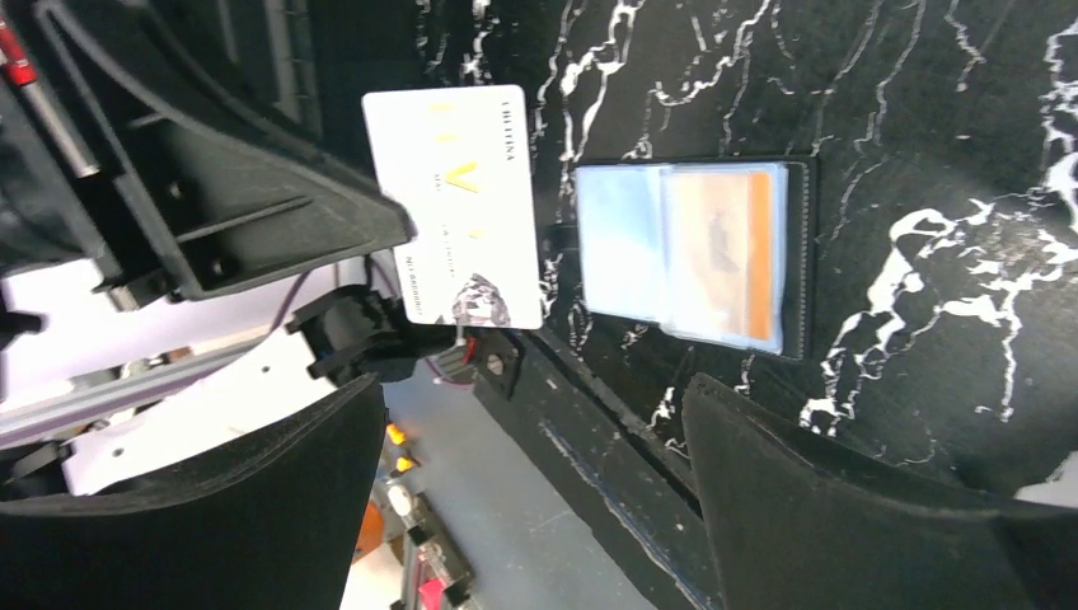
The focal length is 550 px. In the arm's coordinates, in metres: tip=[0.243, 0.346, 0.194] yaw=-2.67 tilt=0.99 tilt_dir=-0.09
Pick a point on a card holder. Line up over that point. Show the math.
Card holder: pixel (694, 225)
Where the gripper would land: (837, 255)
Error right in the image ≈ -0.072 m
Error up in the image ≈ 0.001 m
Image right, in the arm's axes = (cos(yaw), sin(yaw)) = (cos(-2.67), sin(-2.67)) = (-0.891, -0.454)
Image up, in the arm's axes = (-sin(yaw), cos(yaw)) = (0.454, -0.891)
Move = error right × image right + error up × image up = -0.072 × (-0.891, -0.454) + 0.001 × (0.454, -0.891) = (0.065, 0.032) m
Goal = tip + move = (0.243, 0.346) + (0.065, 0.032) = (0.308, 0.378) m
Distance to move = √(0.065² + 0.032²) = 0.072 m
Lined up already (within 0.02 m)? 0.072 ≥ 0.02, so no
